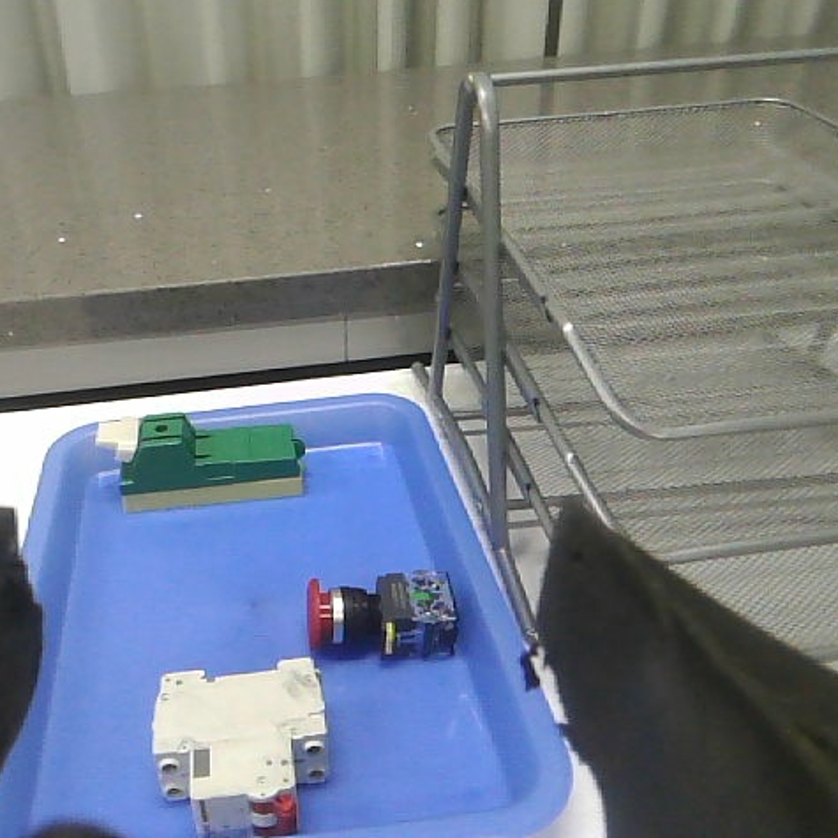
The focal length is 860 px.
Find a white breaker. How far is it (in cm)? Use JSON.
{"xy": [244, 736], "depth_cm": 37.7}
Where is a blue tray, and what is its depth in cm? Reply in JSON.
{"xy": [447, 750], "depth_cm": 40.5}
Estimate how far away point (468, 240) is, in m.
0.549
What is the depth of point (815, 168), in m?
0.578
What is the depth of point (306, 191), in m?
0.790
